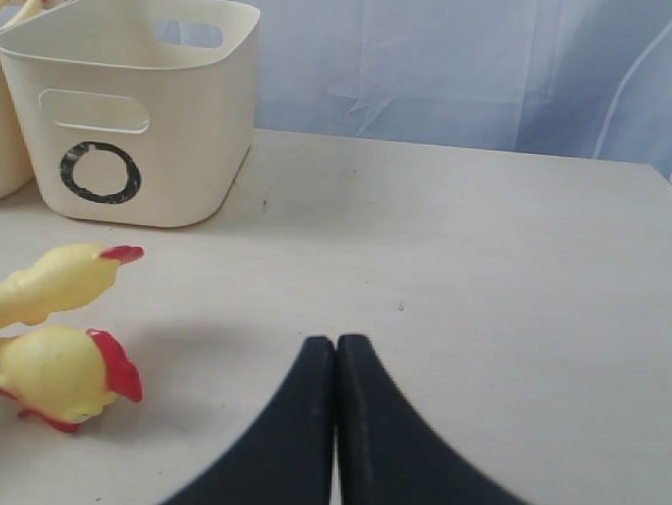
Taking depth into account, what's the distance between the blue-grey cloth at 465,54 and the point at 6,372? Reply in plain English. Around 63.1cm, point to point.
